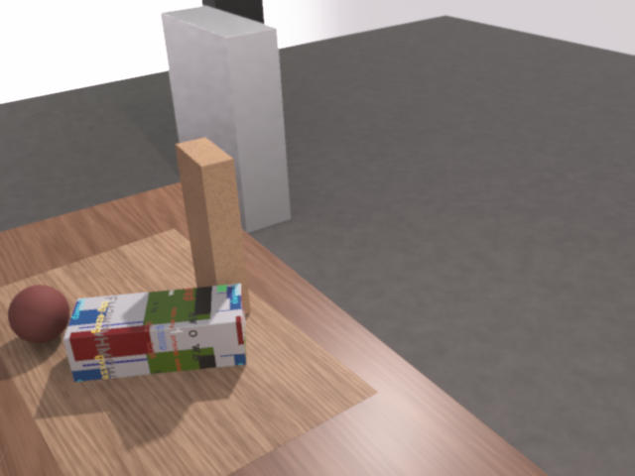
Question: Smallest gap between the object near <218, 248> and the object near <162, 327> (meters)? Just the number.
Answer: 0.007

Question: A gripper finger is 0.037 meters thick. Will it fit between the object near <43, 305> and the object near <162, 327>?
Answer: No.

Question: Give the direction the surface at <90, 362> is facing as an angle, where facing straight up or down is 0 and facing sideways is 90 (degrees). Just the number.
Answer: 90

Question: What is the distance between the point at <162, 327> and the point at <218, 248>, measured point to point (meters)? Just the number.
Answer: 0.112

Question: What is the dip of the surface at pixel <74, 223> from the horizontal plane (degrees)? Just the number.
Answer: 0

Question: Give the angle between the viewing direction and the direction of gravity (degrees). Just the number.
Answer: 61

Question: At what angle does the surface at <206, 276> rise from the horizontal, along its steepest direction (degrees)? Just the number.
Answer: 90

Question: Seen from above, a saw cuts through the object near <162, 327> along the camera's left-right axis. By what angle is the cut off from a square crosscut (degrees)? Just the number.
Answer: 85

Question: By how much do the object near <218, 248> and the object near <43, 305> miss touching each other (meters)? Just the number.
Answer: 0.153

